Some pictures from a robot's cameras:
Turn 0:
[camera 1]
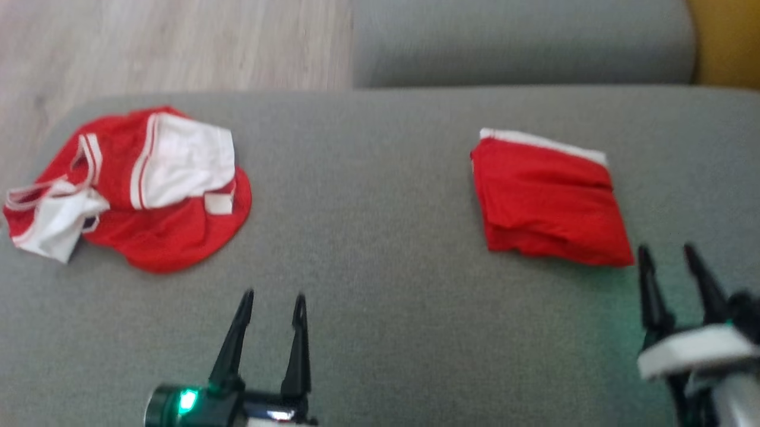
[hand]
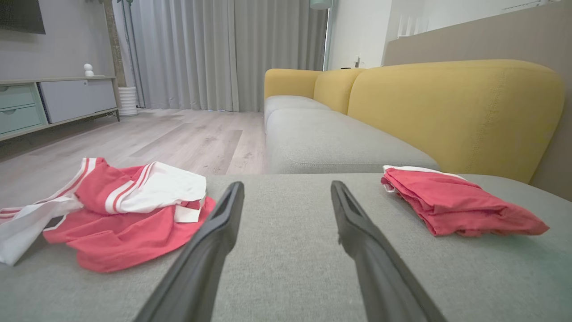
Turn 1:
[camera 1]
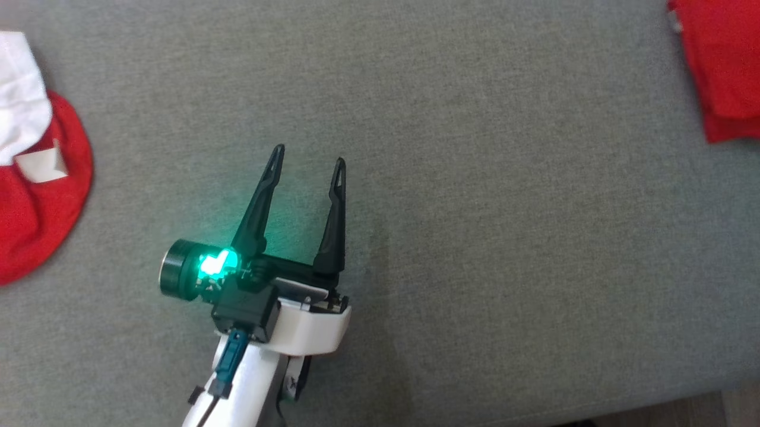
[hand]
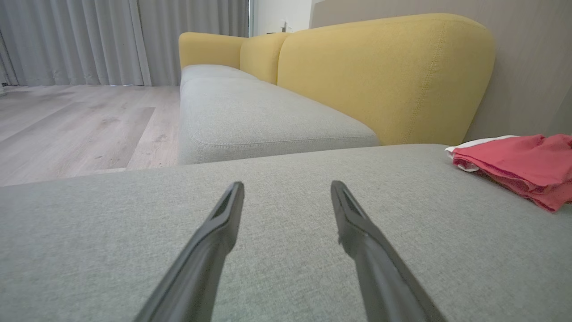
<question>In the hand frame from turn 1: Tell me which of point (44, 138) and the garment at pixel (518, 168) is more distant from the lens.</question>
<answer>Point (44, 138).</answer>
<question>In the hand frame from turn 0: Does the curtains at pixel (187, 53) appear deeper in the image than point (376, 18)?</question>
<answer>Yep.</answer>
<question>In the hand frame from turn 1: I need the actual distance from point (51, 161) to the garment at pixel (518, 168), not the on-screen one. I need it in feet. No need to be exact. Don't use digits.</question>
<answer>Five feet.</answer>
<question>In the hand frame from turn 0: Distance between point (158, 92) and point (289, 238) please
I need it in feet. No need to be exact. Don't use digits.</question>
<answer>Thirteen feet.</answer>
